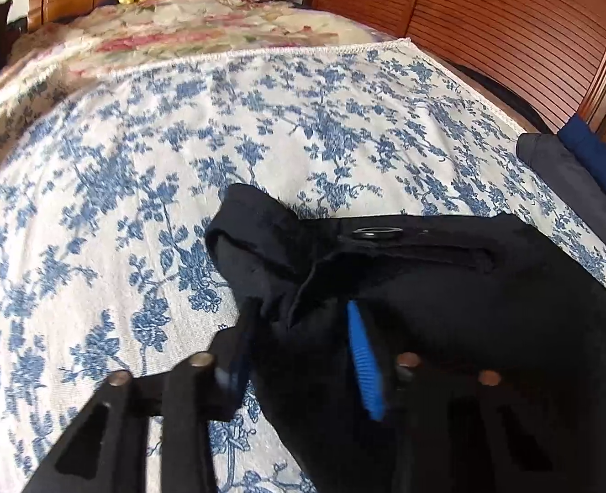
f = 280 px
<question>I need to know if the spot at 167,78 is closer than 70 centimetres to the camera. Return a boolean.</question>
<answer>true</answer>
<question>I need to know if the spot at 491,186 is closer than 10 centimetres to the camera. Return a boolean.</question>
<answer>false</answer>
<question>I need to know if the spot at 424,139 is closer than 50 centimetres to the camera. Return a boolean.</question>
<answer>true</answer>
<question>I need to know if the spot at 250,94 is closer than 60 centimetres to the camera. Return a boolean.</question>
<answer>true</answer>
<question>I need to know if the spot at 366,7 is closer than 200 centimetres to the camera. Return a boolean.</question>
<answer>true</answer>
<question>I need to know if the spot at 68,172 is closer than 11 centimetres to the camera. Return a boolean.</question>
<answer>false</answer>
